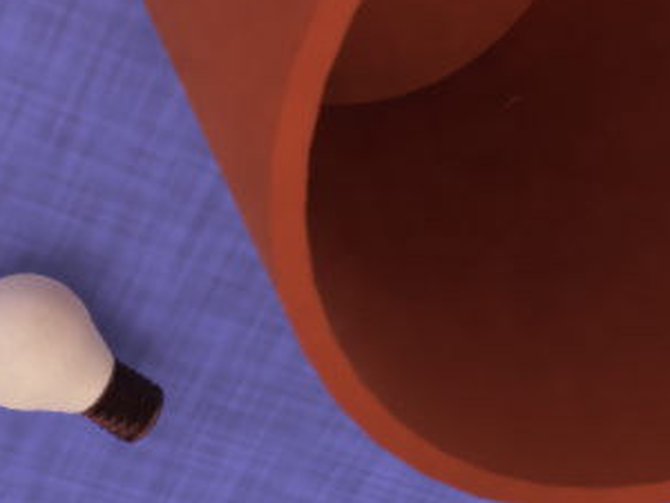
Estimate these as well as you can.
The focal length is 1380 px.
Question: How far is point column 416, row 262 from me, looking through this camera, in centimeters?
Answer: 18.1 centimeters

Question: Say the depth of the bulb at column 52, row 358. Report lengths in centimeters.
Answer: 21.9 centimeters

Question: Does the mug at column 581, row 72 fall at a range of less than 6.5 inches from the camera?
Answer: No

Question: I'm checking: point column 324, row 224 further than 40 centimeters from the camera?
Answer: No

